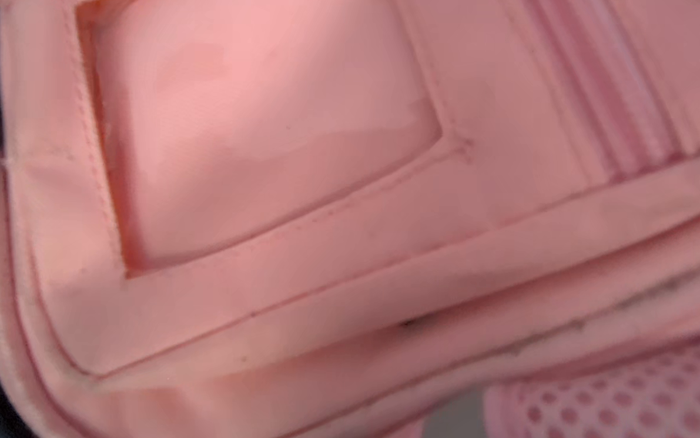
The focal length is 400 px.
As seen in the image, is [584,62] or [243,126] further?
[243,126]

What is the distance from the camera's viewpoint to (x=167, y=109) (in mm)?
93

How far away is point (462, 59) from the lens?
0.07 metres

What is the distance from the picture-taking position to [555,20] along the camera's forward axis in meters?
0.06

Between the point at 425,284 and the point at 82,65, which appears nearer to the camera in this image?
the point at 425,284

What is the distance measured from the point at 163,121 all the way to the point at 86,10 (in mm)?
41

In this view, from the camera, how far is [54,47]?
9.7cm

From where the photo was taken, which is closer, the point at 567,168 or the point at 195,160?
the point at 567,168

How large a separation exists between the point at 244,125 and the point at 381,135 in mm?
32

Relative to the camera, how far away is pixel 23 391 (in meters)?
0.09

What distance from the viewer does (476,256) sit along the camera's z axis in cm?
6.9

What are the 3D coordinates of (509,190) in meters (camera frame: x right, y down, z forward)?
(0.027, -0.005, 0.067)

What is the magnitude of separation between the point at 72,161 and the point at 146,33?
3.5 centimetres

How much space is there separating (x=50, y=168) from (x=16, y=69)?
1.05 inches

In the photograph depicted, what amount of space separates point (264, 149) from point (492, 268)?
0.05 meters

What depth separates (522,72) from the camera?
0.07 meters

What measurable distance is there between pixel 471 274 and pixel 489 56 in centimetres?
3.6

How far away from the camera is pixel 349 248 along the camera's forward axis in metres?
0.08

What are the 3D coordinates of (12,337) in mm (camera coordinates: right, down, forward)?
(-81, 26, 95)

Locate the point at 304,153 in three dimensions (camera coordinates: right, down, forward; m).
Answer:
(-0.010, -0.013, 0.083)

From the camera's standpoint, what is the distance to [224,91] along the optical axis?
0.298ft
